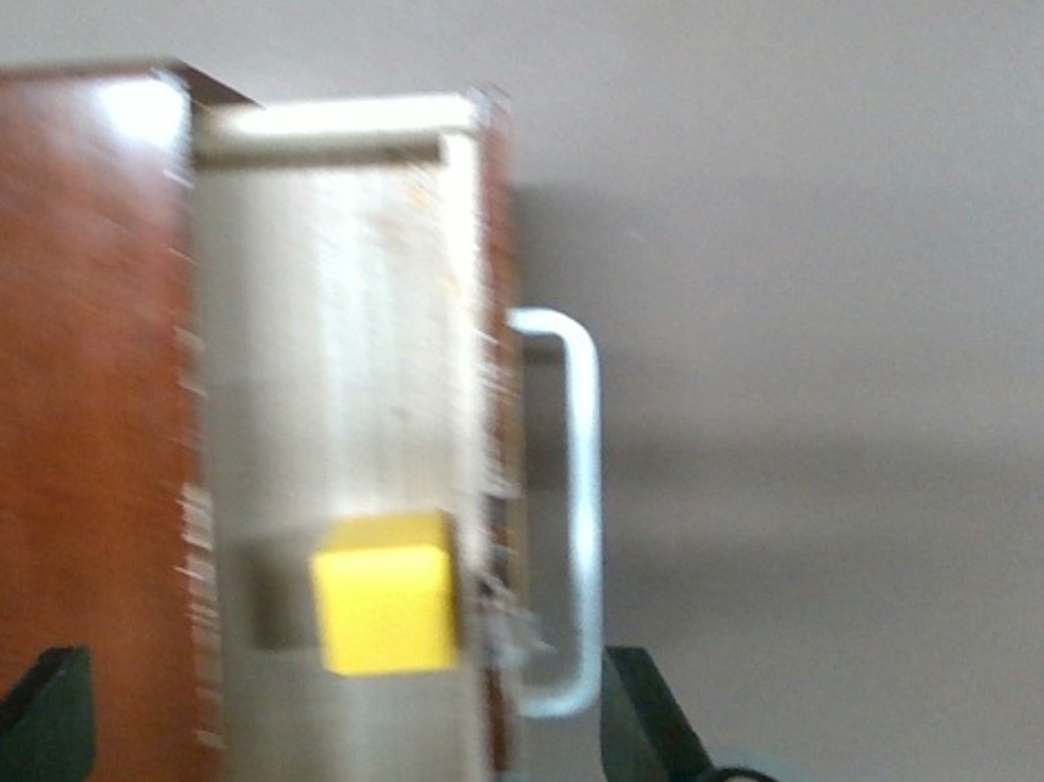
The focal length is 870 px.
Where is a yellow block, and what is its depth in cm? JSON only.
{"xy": [383, 570], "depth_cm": 32.7}
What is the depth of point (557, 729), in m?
0.507
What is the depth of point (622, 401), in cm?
48.0
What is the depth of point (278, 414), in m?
0.359
